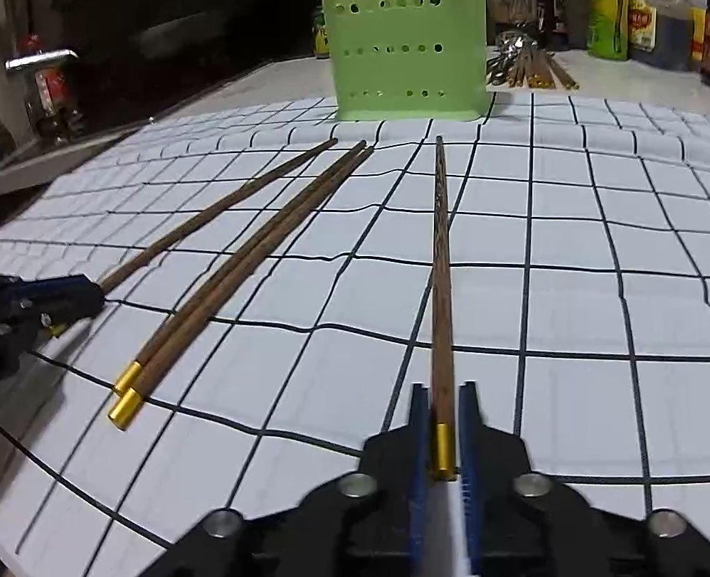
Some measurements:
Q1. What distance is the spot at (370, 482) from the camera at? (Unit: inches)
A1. 3.1

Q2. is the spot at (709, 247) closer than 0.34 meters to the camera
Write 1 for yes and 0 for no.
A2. 1

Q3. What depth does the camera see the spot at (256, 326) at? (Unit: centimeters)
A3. 17.8

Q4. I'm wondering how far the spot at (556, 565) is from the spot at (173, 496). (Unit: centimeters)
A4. 11.5

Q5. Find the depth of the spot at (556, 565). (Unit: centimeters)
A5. 5.2

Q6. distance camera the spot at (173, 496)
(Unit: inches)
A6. 4.8

